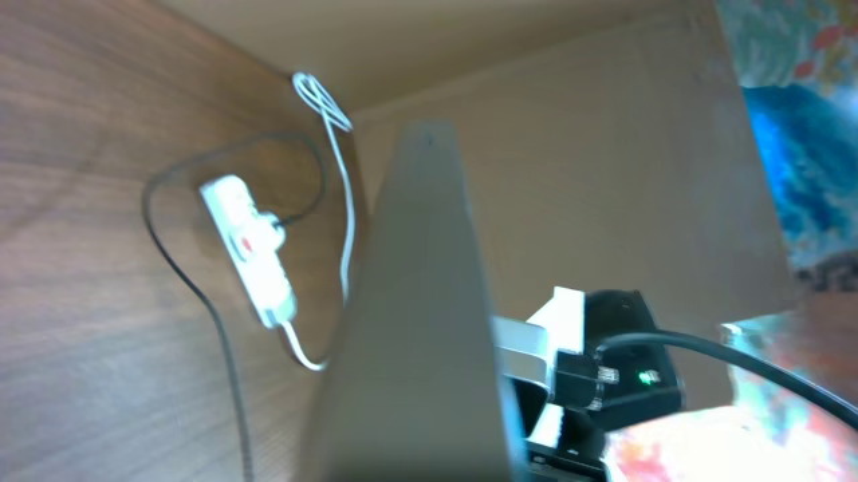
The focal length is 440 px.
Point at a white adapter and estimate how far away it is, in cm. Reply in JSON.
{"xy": [251, 233], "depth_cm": 52.9}
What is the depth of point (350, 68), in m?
0.817
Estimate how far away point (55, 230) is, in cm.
36.7
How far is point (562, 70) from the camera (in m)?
0.837
